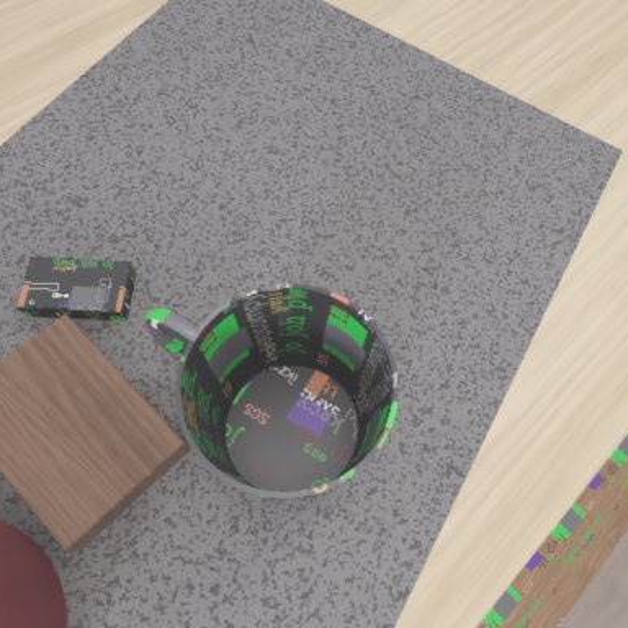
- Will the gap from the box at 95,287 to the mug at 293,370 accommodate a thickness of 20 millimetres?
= yes
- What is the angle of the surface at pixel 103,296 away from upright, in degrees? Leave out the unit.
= 90
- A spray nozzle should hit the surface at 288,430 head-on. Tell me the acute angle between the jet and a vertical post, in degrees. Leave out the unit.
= 0
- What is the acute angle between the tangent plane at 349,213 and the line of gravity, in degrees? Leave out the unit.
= 90
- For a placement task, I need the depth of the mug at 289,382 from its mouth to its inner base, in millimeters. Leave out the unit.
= 87
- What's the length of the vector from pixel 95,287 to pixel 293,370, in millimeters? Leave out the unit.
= 121
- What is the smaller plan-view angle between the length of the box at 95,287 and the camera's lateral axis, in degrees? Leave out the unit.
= 3
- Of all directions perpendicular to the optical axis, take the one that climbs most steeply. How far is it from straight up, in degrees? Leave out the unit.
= 66
